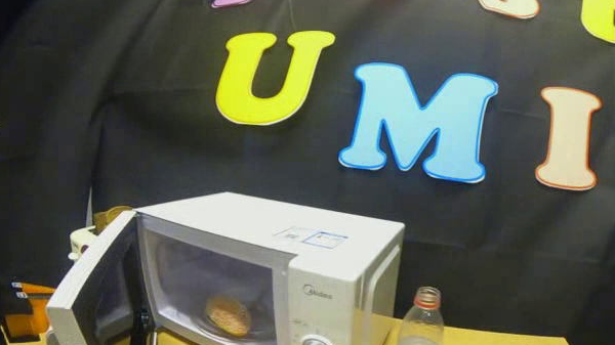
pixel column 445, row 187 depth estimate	722 millimeters
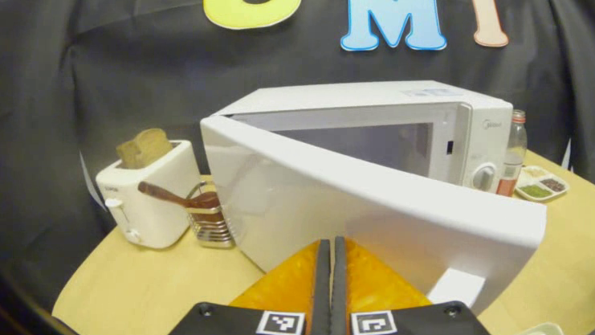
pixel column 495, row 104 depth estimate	276 millimeters
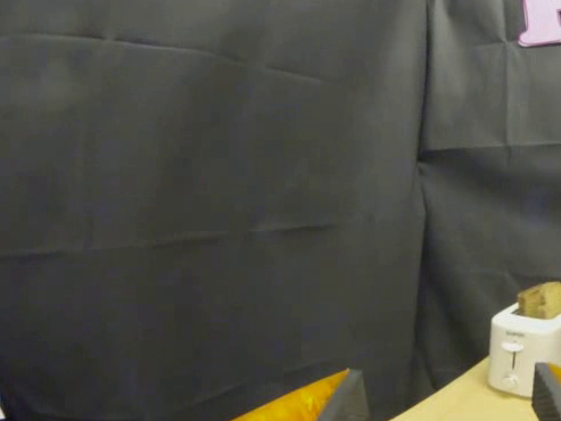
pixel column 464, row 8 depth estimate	982 millimeters
